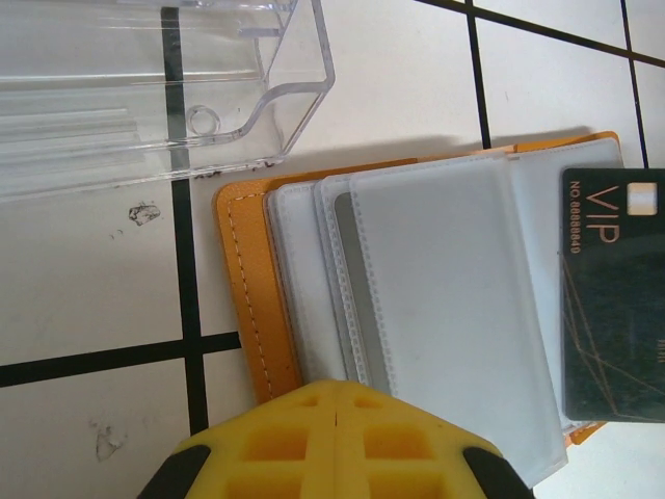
i need the depth for the dark credit card located at (x=613, y=301)
I need it in centimeters.
=> approximately 13.6 cm
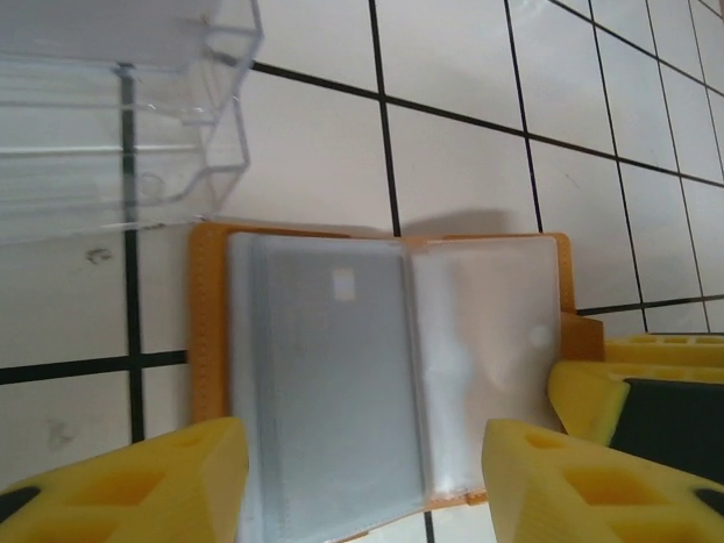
i need the depth for the surface at (x=161, y=237)
I need it in centimeters.
=> approximately 13.6 cm
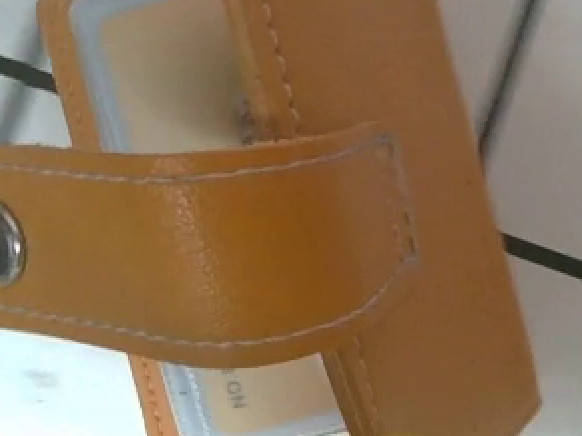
i need the depth for the surface at (x=110, y=369)
I need it in centimeters.
=> approximately 17.3 cm
